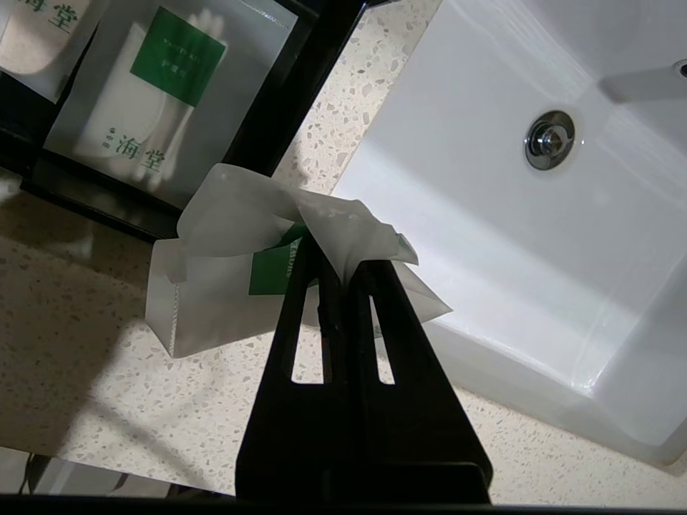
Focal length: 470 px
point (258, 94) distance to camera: 203 millimetres
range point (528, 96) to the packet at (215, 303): 425 millimetres
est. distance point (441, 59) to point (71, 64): 315 millimetres
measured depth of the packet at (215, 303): 133 millimetres
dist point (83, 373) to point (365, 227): 200 millimetres
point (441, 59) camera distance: 407 millimetres
